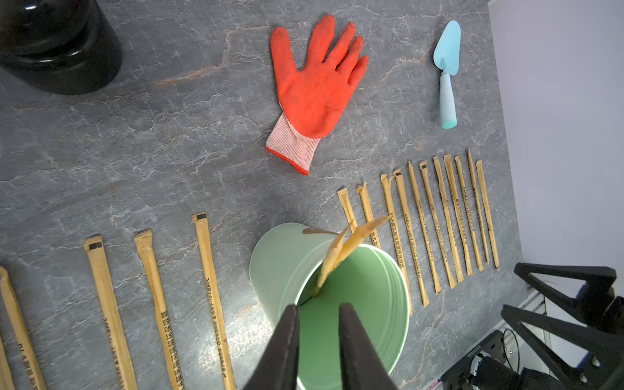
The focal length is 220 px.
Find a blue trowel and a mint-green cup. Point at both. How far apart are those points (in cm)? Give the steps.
Blue trowel: at (447, 49), depth: about 42.9 cm
Mint-green cup: at (367, 282), depth: about 22.2 cm
Difference in the image plane: about 40.4 cm
Depth difference = 42.9 - 22.2 = 20.7 cm
Distance = sqrt(difference in the image plane^2 + depth difference^2) = sqrt(40.4^2 + 20.7^2) = 45.4 cm
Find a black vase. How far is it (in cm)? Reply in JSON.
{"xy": [59, 44], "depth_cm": 15.4}
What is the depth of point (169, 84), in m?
0.246
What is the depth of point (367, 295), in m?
0.221
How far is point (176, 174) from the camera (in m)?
0.247
